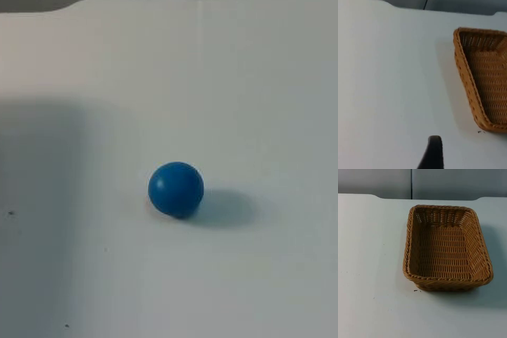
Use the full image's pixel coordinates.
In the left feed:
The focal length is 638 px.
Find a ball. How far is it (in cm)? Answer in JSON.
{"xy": [175, 189], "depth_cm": 49.0}
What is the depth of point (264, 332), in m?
0.45
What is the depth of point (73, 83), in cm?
63.2
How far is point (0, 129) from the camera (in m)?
0.58
